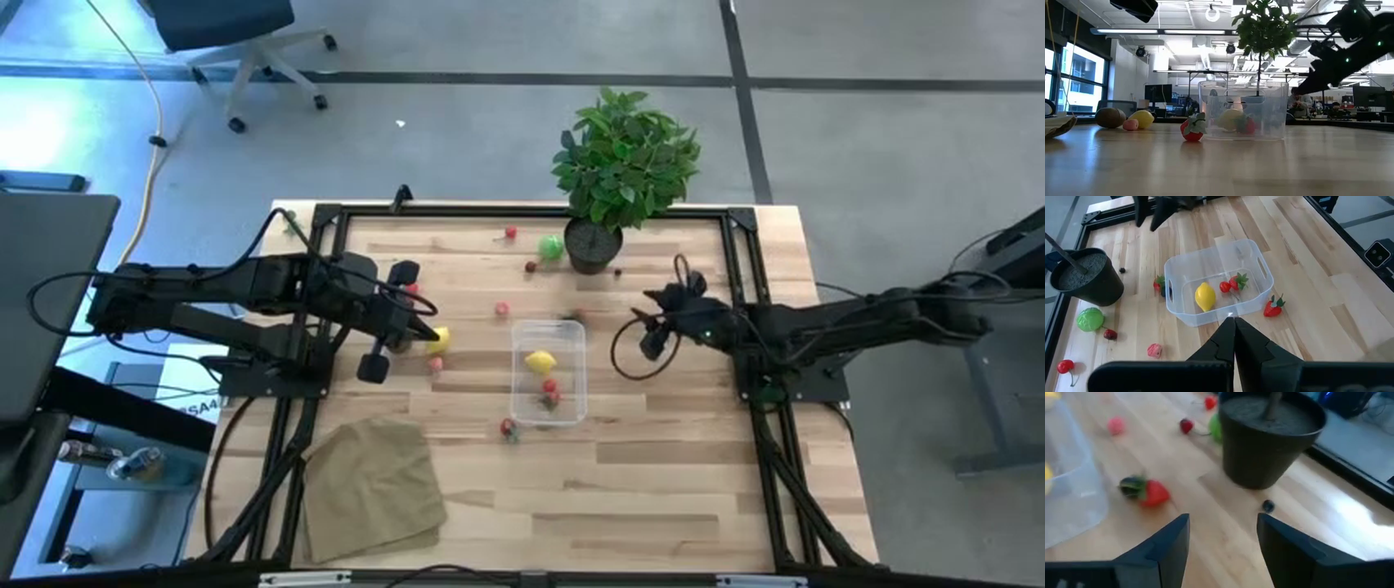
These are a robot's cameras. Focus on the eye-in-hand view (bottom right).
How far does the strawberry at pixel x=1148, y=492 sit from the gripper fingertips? about 12.5 centimetres
